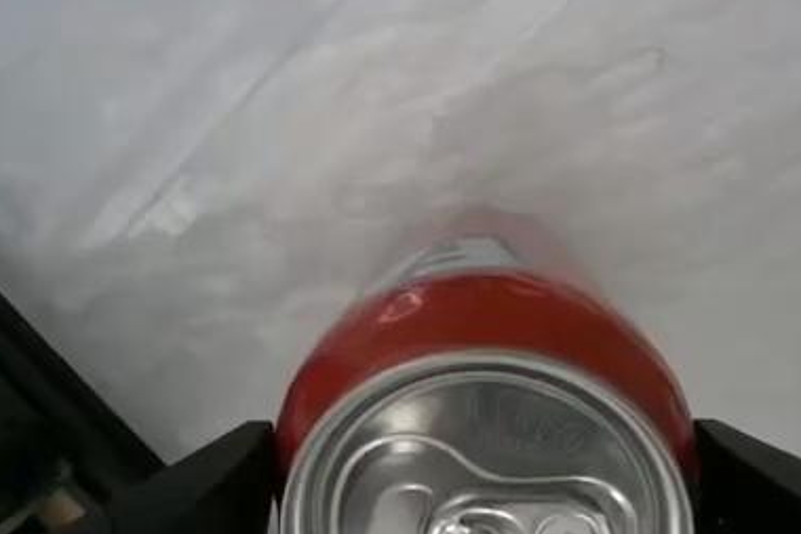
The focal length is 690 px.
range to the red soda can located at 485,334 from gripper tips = 3 centimeters
